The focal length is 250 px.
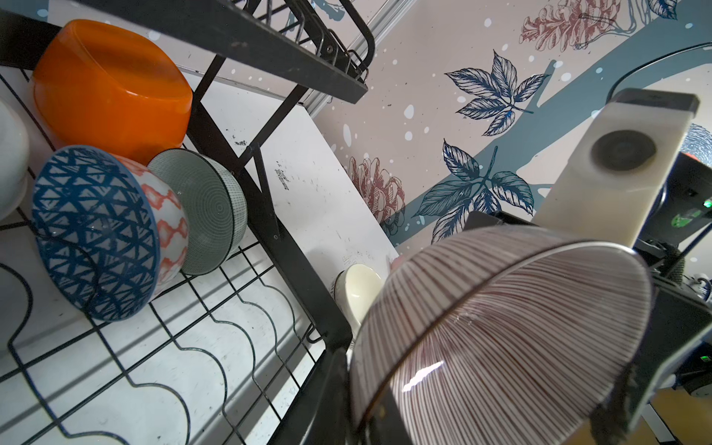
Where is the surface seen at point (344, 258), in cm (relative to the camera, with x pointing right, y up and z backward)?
(-2.1, -7.9, -51.3)

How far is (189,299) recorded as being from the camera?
10.01 inches

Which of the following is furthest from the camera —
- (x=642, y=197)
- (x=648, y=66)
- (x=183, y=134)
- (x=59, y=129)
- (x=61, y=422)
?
(x=648, y=66)

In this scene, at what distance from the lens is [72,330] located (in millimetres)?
188

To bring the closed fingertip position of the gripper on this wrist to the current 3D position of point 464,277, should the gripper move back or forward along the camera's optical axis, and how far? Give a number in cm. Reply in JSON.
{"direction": "back", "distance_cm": 2.6}

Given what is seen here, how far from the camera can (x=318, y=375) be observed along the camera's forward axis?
0.967 feet

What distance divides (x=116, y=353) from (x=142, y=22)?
237 mm

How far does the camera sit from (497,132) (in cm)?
63.1

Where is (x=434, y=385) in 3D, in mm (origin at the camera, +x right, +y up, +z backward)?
(39, -78, -124)

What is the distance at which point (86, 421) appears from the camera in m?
0.171

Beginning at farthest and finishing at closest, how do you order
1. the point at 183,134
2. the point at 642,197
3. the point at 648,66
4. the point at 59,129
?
the point at 648,66 > the point at 183,134 > the point at 59,129 > the point at 642,197

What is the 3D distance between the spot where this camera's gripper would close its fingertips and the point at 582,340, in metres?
0.101

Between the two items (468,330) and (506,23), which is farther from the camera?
(506,23)

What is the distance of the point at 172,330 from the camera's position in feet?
0.762

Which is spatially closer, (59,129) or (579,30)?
(59,129)

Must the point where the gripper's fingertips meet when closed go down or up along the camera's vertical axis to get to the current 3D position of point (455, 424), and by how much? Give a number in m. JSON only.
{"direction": "down", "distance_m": 0.042}

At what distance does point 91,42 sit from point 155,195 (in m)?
0.157

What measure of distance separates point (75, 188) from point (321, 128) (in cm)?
69.7

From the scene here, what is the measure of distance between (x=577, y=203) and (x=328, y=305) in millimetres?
266

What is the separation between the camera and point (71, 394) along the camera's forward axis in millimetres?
172

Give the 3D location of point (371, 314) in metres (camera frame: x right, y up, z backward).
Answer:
(0.006, -0.032, -0.086)

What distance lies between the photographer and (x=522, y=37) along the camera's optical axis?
1.879 ft

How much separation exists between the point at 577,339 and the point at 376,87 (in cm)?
74.3

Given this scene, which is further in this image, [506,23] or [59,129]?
[506,23]

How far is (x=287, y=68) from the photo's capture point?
0.132m

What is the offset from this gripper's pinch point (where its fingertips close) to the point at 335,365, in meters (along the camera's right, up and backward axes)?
(-0.006, 0.004, 0.011)

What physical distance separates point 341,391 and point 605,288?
103mm
